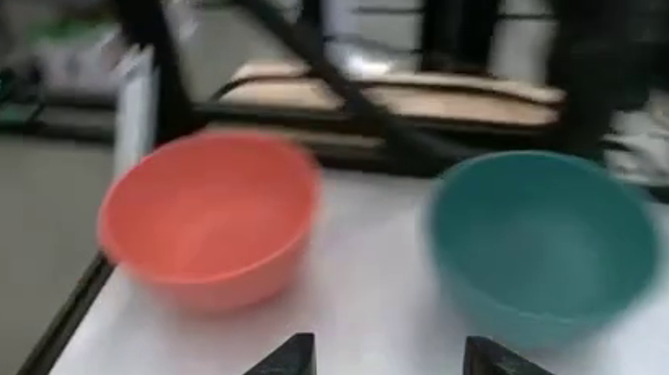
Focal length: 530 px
Question: Are the gripper's fingertips right or left of the red bowl at (206, 216) from this viewpoint?
Answer: right

Question: Which side of the frame should the teal bowl at (542, 238) be slid toward to align with the gripper?
Answer: left

